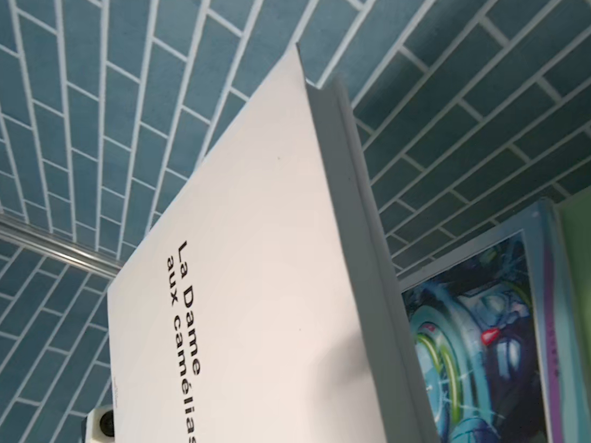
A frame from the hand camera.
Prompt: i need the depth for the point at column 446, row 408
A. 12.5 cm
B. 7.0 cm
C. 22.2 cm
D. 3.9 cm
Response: C. 22.2 cm

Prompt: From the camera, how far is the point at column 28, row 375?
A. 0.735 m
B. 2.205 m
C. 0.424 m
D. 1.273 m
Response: A. 0.735 m

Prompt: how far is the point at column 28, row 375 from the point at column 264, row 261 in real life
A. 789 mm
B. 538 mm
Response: A. 789 mm

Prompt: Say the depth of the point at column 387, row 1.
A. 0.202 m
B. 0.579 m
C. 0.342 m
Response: C. 0.342 m

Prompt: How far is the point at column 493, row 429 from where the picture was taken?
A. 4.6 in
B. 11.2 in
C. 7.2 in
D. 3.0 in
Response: C. 7.2 in

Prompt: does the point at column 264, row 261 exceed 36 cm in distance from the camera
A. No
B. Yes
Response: A. No

